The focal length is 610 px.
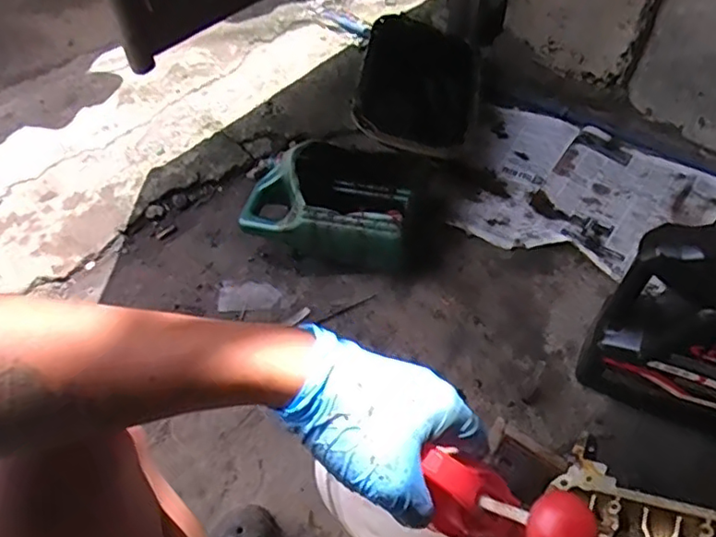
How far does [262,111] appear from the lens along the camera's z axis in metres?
1.221

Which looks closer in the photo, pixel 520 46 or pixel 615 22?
pixel 615 22

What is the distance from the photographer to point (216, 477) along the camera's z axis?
2.545 ft

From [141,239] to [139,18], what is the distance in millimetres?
357

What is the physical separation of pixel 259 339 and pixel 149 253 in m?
0.790

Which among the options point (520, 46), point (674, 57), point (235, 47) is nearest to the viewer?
point (674, 57)

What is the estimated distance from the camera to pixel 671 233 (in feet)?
2.140

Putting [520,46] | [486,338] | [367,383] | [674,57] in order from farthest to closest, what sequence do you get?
[520,46] > [674,57] > [486,338] > [367,383]

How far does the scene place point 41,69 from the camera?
4.317ft

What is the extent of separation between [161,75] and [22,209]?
1.282 ft

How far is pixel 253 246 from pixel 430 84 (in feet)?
1.440

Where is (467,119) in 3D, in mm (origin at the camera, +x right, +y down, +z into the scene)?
(195, -266, 1087)

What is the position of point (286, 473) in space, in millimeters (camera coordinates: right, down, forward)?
(-91, 262, 777)

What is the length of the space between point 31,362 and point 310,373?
0.122 m

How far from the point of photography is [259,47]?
136.2cm

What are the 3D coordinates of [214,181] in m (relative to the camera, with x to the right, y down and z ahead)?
(-0.267, -0.162, 1.134)

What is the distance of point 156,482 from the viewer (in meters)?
0.407

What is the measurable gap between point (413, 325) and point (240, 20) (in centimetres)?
86.9

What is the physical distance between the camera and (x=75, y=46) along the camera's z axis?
144.6 cm

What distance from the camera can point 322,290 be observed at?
0.967 m

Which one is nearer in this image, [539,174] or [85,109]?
[539,174]

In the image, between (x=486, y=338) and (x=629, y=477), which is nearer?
(x=629, y=477)

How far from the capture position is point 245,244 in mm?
1005
